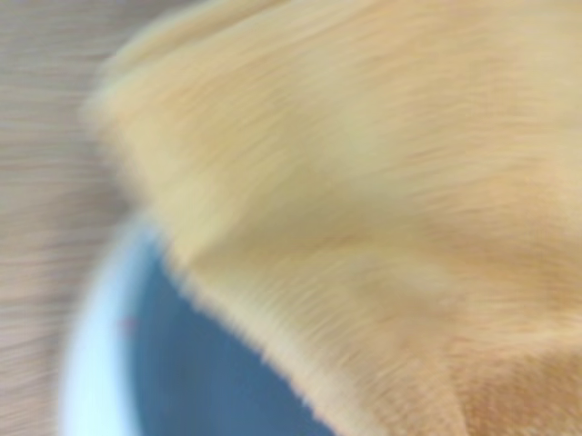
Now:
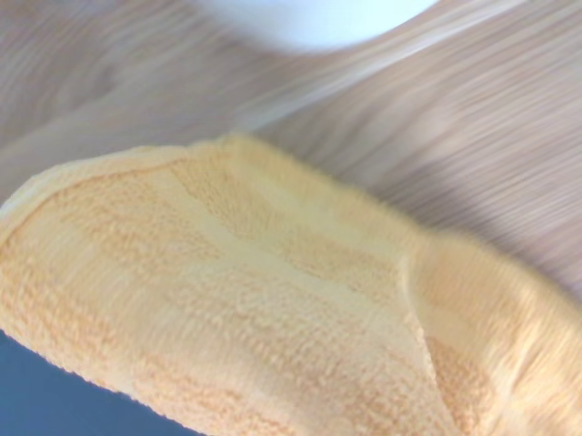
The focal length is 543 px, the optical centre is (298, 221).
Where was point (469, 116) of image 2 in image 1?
out of view
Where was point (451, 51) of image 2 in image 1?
out of view
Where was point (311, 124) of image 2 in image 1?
out of view
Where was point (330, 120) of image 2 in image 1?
out of view
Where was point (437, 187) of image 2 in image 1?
out of view
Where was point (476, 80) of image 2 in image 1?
out of view
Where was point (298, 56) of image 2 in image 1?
out of view
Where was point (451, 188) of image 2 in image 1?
out of view
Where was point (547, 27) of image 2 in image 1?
out of view
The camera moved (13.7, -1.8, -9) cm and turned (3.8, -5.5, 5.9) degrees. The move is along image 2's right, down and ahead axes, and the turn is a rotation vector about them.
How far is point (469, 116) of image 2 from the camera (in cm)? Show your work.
Same point in image 1: out of view, so can't triangulate
Estimated depth ≈ 26.1 cm
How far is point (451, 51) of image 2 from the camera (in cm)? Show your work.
Same point in image 1: out of view, so can't triangulate
Estimated depth ≈ 26.2 cm
